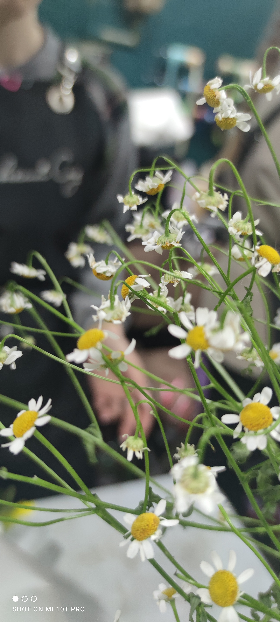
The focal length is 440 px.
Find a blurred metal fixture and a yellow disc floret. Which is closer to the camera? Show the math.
Blurred metal fixture: pixel (66, 84), depth ≈ 43.9 cm
Yellow disc floret: pixel (223, 588), depth ≈ 10.9 cm
Depths: 10.9 < 43.9
Closer to the camera: yellow disc floret
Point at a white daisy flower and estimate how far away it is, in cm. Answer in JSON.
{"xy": [146, 530], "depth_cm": 11.6}
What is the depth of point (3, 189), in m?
0.44
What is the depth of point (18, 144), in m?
0.44
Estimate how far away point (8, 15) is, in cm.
44.3
